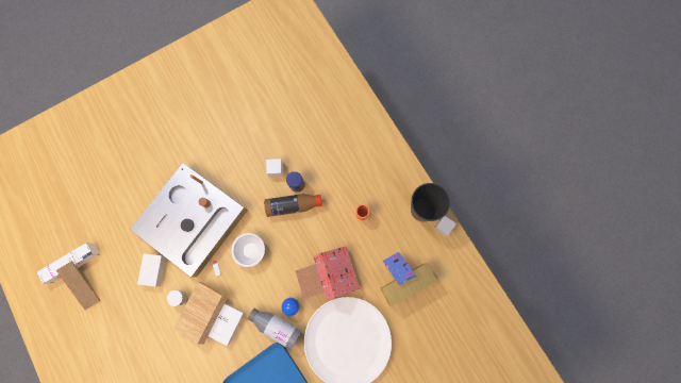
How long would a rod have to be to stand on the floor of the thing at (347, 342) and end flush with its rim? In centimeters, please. around 1.3 cm
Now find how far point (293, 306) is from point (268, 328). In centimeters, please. around 7.2 cm
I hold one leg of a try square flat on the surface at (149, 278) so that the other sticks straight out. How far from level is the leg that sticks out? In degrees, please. around 90°
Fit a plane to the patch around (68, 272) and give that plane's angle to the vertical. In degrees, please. around 72°
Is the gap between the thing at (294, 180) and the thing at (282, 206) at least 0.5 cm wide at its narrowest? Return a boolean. true
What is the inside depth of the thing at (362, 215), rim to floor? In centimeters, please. around 4.2 cm
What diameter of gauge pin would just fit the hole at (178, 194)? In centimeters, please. around 4.7 cm
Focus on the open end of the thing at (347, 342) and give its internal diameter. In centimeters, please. around 19.9 cm
